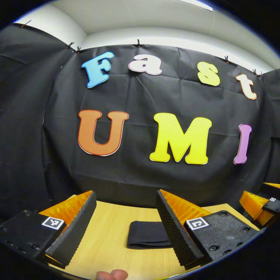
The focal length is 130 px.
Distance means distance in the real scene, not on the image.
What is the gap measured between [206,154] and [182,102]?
368 millimetres

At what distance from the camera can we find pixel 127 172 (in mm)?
677

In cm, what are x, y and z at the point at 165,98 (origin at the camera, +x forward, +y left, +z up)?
(68.0, -15.5, 27.6)

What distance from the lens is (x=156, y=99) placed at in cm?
68.6

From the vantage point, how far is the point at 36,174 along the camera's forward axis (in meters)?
0.617

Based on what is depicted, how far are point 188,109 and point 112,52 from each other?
764 millimetres

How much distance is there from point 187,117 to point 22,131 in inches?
40.34

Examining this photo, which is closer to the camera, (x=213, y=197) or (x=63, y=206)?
(x=63, y=206)

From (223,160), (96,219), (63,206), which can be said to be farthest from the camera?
(223,160)

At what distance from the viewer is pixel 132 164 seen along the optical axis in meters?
0.676

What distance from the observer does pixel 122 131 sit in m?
0.697

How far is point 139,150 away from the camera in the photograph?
2.226 feet

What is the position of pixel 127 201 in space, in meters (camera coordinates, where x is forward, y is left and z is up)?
(0.672, 0.067, -0.424)

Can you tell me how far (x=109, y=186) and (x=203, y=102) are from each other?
81.1cm

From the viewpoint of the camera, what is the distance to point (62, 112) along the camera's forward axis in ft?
2.270

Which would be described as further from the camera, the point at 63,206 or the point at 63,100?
the point at 63,100

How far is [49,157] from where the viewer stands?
679mm

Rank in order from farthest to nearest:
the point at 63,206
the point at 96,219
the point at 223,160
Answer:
1. the point at 223,160
2. the point at 96,219
3. the point at 63,206

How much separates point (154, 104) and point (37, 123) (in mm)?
782

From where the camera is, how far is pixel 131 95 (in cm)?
71.0

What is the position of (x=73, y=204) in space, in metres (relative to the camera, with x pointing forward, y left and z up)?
(0.099, 0.068, -0.076)

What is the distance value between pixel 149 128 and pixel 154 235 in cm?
63.7

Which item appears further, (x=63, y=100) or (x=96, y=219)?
(x=63, y=100)
